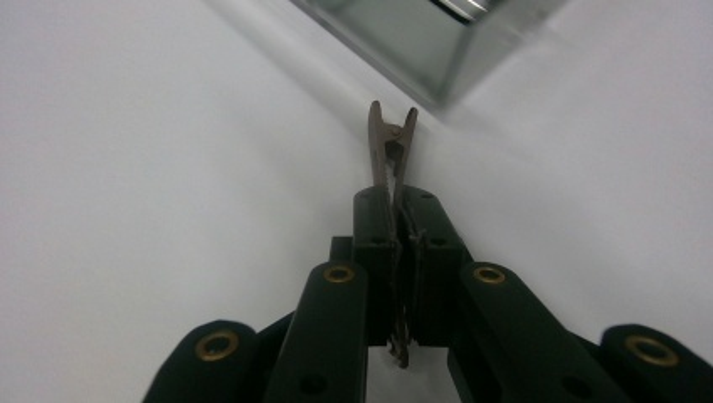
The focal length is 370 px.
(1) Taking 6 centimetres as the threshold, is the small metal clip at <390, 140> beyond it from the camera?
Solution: yes
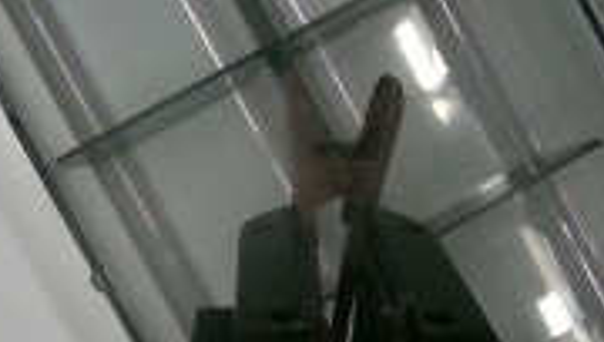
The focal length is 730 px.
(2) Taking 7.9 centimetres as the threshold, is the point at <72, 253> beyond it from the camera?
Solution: yes
